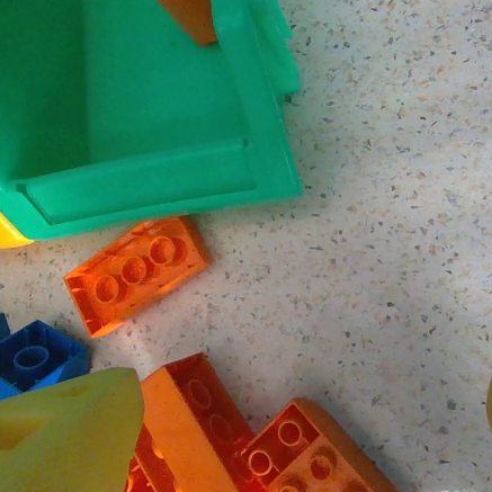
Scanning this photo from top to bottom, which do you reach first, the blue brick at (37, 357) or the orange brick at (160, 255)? the orange brick
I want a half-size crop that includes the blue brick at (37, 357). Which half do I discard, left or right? right
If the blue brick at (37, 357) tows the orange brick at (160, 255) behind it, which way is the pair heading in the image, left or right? left
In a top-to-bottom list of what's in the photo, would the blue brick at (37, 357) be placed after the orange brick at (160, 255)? yes
